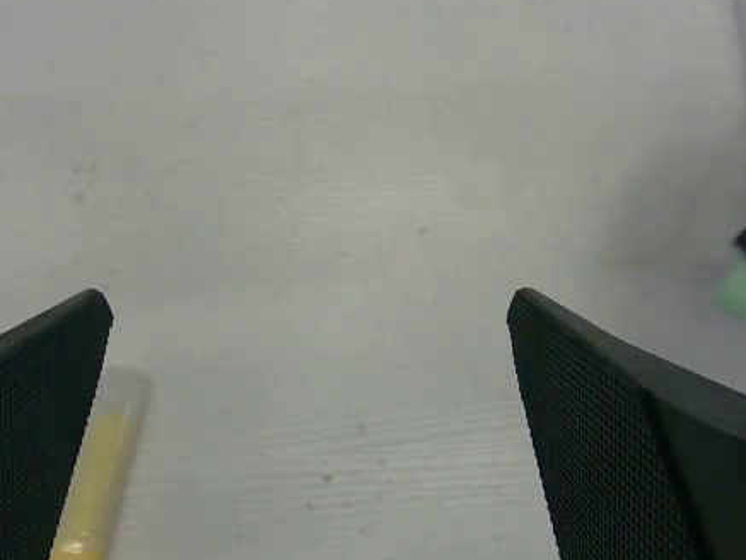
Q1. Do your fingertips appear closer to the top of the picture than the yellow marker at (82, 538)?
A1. Yes.

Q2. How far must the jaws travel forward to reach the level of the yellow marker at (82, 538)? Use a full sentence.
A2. The approach depth from the fingertips to the yellow marker at (82, 538) is about 1.5 cm.

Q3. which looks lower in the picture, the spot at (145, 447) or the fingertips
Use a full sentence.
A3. In the picture, the spot at (145, 447) appears lower than the fingertips.

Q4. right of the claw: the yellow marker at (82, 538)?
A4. No

